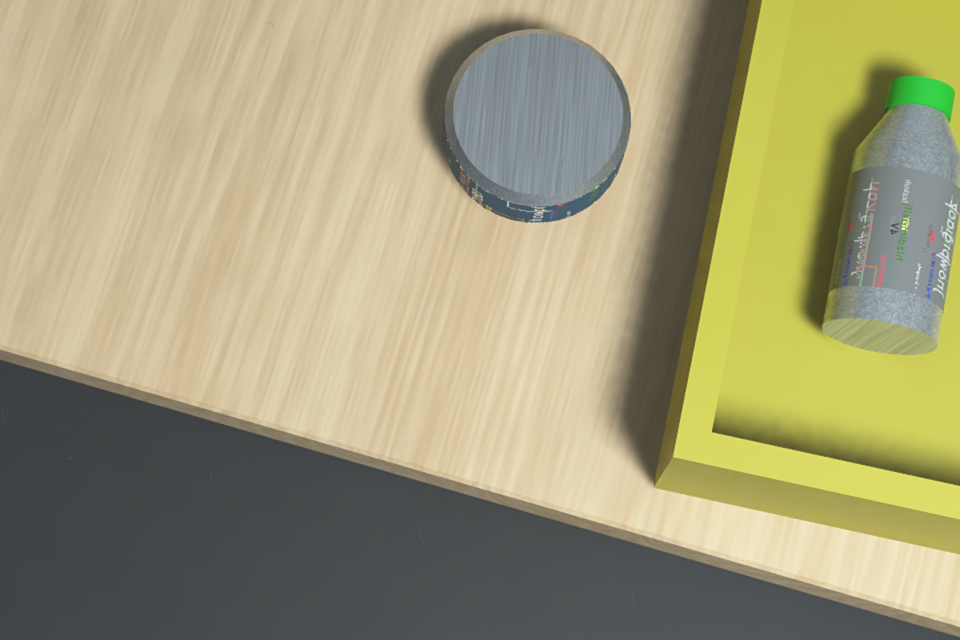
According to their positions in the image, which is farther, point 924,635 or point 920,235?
point 924,635

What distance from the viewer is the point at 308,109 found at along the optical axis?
3.240ft

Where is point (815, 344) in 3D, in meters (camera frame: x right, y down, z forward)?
(0.153, 0.011, 0.964)

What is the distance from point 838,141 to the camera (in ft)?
3.242

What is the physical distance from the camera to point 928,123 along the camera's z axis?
94.5cm

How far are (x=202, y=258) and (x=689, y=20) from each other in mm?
257

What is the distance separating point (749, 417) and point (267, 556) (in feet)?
2.519

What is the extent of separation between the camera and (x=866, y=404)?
957 millimetres

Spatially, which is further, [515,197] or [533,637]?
[533,637]

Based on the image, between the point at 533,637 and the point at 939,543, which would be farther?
the point at 533,637

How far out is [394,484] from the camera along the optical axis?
166.9 cm

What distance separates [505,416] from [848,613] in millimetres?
776

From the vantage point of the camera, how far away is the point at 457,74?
960mm

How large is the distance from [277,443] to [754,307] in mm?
770

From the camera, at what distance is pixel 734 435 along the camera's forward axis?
0.952 meters

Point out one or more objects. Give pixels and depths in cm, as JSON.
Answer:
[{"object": "can", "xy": [536, 125], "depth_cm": 95.2}]

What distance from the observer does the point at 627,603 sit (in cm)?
165.1

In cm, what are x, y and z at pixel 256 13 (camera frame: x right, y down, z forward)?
(-10.6, -14.5, 99.9)
